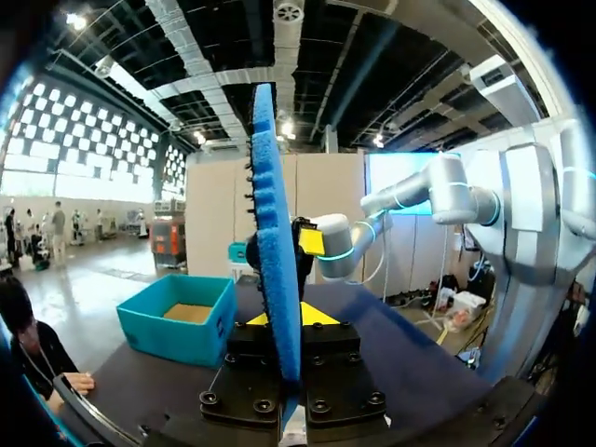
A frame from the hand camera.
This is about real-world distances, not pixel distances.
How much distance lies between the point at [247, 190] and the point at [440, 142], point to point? About 25.9 feet
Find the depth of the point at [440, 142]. About 19.1 feet
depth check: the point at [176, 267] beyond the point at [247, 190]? Yes
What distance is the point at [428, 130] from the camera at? About 17.5 feet
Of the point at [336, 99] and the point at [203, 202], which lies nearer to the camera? The point at [203, 202]
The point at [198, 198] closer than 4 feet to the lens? No
